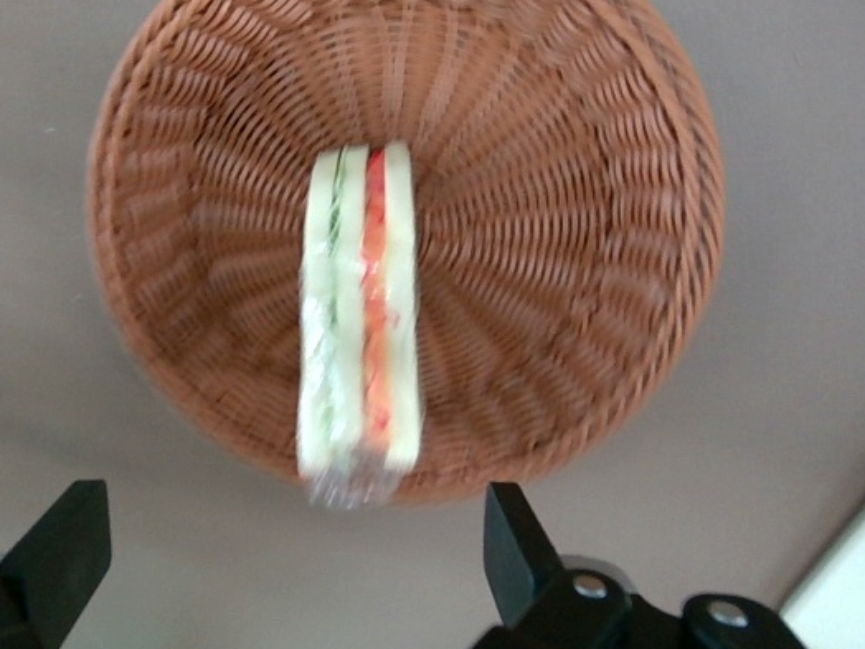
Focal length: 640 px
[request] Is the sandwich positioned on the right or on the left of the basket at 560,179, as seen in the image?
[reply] left
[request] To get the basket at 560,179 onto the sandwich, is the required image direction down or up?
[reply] down
